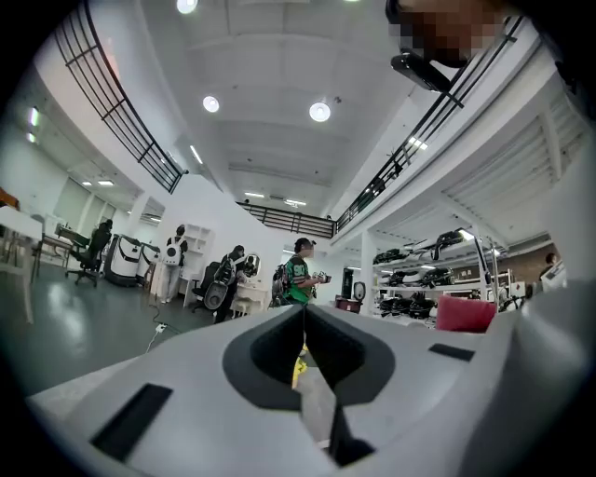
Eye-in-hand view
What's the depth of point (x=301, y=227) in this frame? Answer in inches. 216 inches
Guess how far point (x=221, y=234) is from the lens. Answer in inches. 134 inches
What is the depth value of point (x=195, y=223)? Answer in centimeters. 326 centimeters
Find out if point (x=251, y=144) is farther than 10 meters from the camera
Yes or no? no
